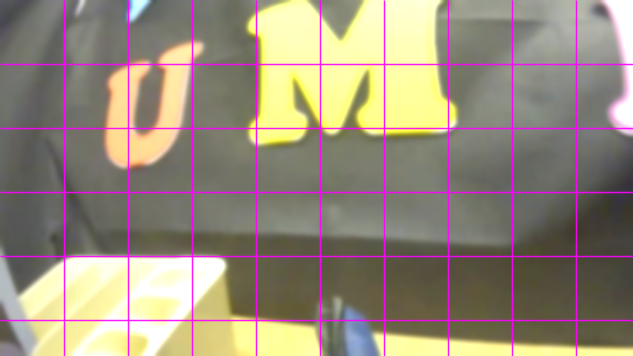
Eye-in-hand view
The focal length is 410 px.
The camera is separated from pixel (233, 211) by 72.4 cm.
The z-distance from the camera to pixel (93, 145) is 96.1 cm.
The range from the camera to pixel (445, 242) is 54.4 cm.
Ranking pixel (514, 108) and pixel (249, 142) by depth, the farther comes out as pixel (249, 142).
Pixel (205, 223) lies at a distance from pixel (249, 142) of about 19.0 cm.
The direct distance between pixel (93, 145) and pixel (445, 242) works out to 90.1 cm.
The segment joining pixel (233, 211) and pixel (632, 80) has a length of 67.4 cm.
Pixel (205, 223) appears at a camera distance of 75.6 cm.
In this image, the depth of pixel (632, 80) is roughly 41.7 cm.
